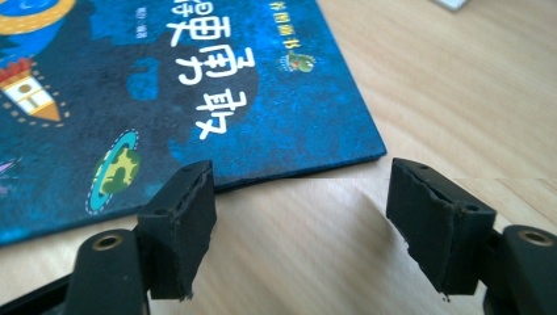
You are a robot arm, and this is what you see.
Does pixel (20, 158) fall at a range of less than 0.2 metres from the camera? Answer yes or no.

Yes

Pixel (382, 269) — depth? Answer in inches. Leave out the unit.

3.9

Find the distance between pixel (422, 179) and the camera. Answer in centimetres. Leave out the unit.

7.3

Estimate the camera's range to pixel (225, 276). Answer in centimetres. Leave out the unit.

9.6

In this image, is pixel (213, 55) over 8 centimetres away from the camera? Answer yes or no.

Yes

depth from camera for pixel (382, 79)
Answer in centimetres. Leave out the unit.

14.0

